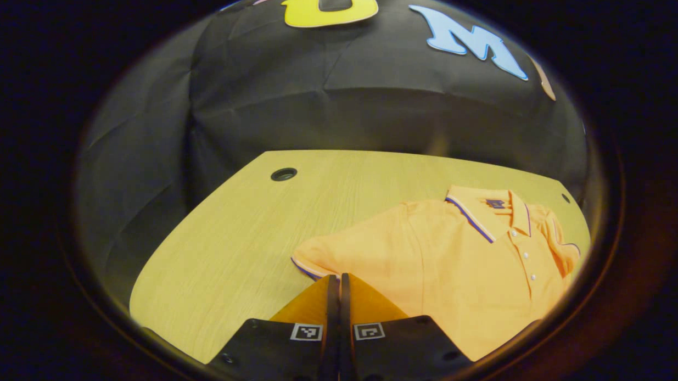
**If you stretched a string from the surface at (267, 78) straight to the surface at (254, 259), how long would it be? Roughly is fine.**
Approximately 54 cm.

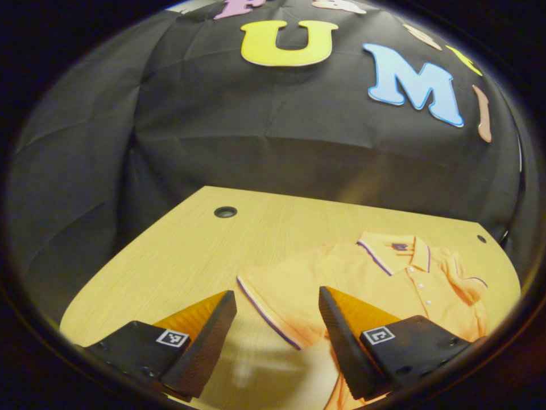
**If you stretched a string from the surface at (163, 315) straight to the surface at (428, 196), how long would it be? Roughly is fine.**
Approximately 77 cm.

